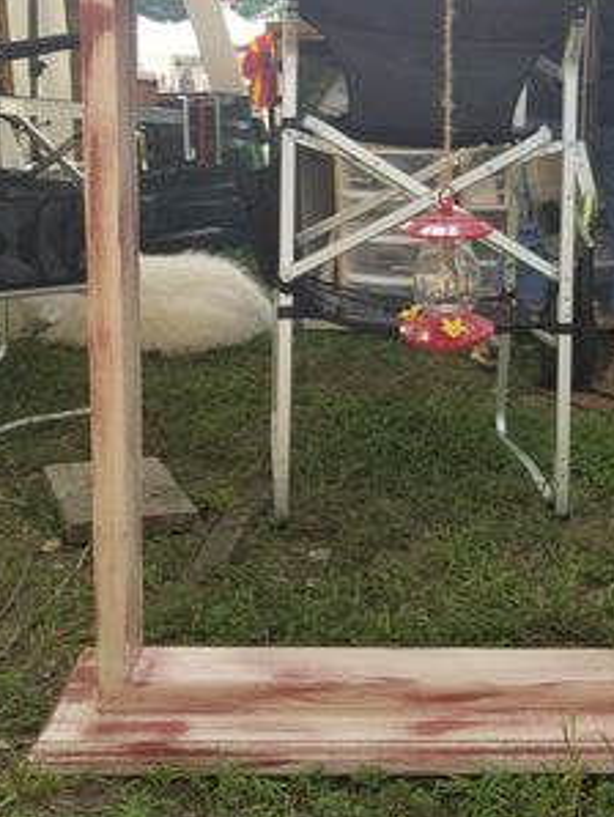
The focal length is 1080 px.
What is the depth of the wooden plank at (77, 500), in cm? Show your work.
Opposite edges: (57, 515), (190, 498)
Actual size ≈ 26.8 cm
Apparent size = √((190 − 57)² + (515 − 498)²) = 134 px
Distance from the camera = focal length × actual size / apparent size = 1080 × 26.8 / 134 = 216.0 cm
